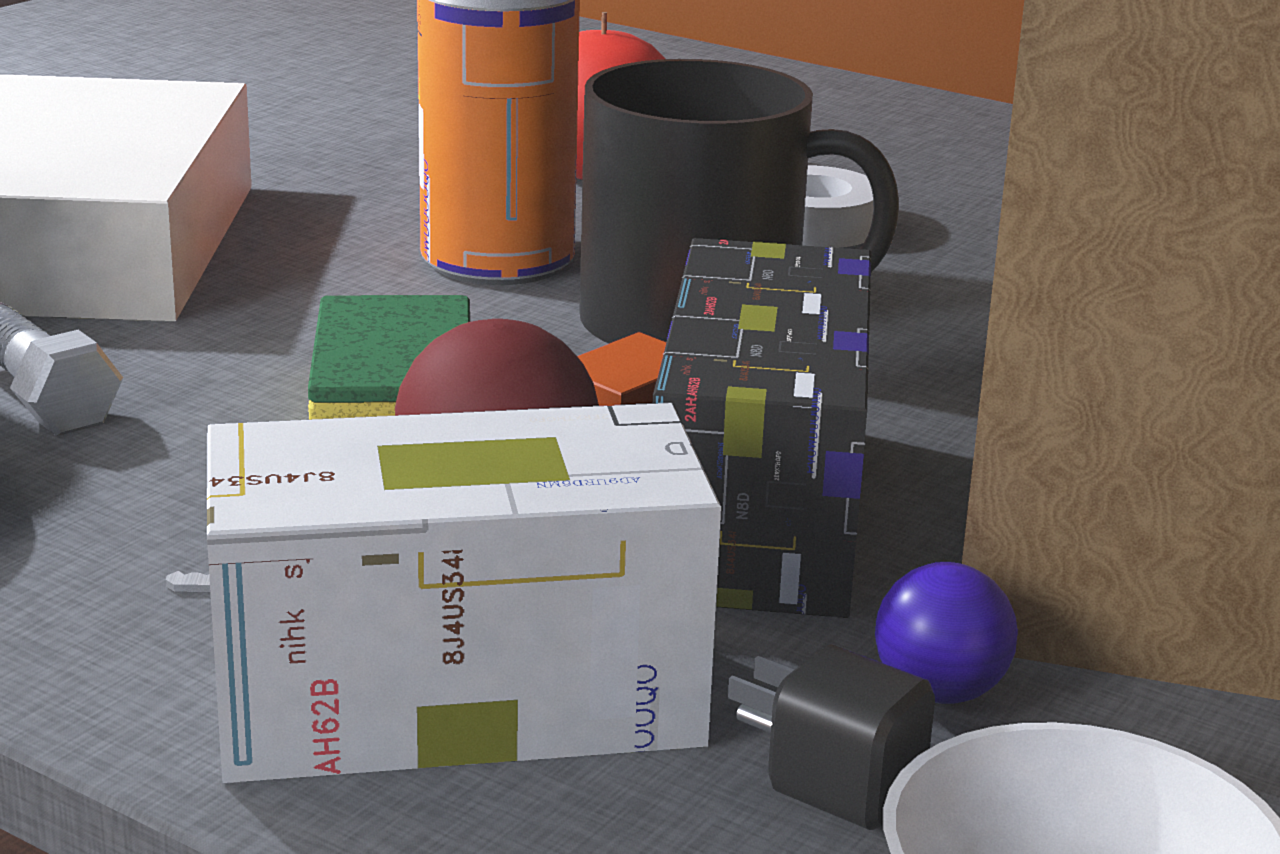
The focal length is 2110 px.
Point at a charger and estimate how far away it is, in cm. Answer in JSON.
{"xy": [838, 728], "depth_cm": 53.1}
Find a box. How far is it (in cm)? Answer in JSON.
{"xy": [459, 589], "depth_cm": 54.0}
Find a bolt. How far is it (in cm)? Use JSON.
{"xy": [57, 374], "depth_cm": 72.7}
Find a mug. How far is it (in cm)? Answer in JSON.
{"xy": [697, 179], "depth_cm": 78.5}
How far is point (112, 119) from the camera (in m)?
0.905
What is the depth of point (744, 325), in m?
0.665
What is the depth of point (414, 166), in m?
1.020
